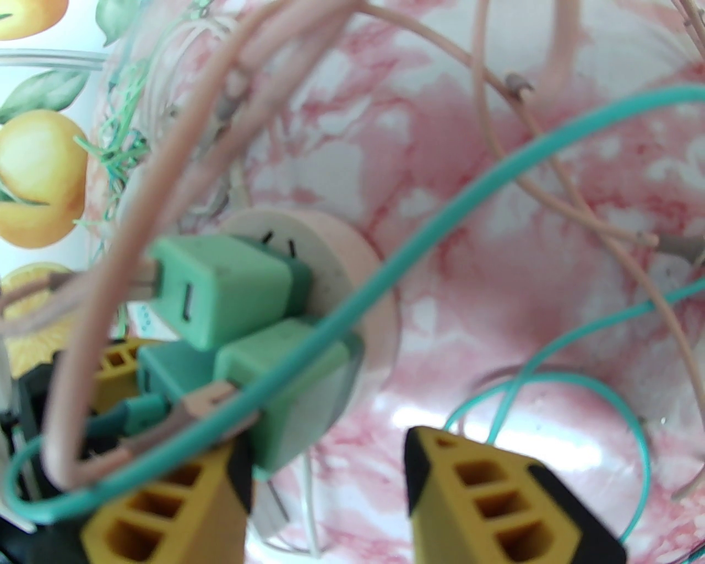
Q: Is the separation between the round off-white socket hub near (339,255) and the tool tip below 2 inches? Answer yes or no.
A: no
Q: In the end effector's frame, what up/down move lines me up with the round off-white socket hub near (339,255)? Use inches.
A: up: 1.2 inches
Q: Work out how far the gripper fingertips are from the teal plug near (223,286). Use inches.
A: 2.1 inches
